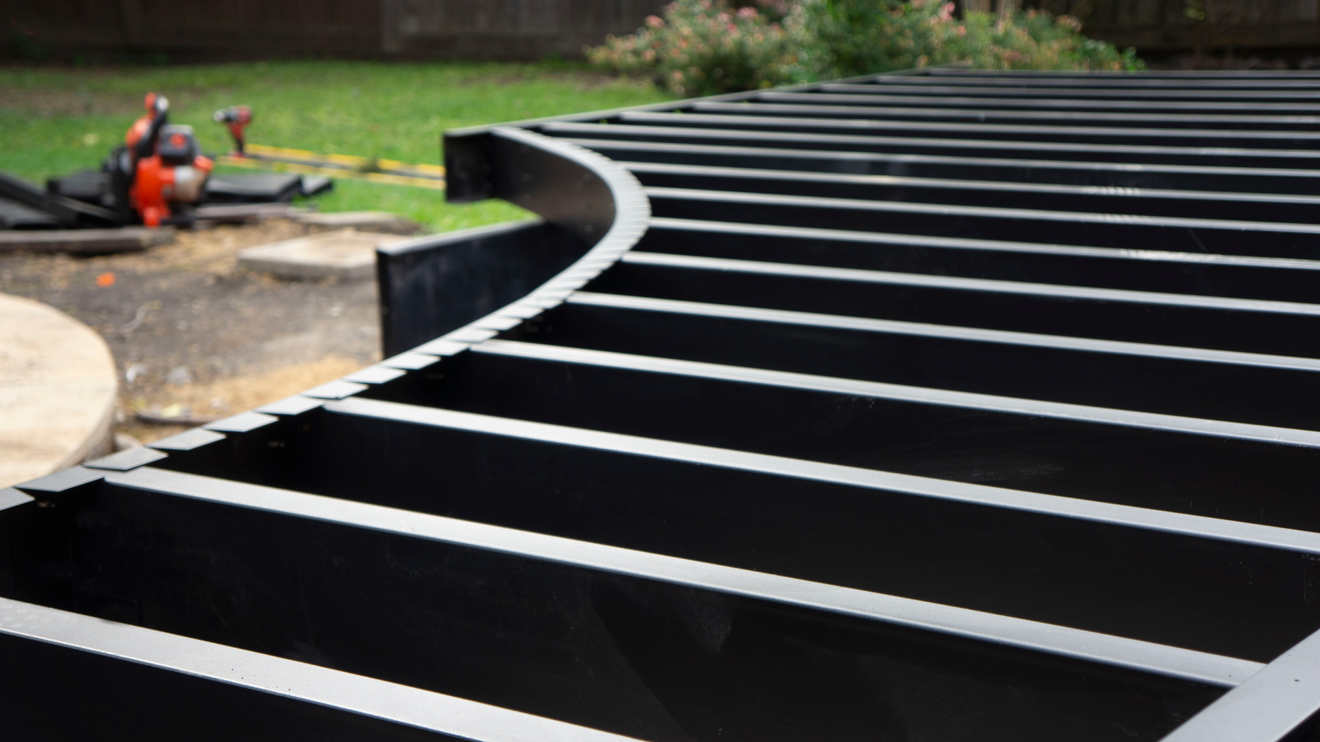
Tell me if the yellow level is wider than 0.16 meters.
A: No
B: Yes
A

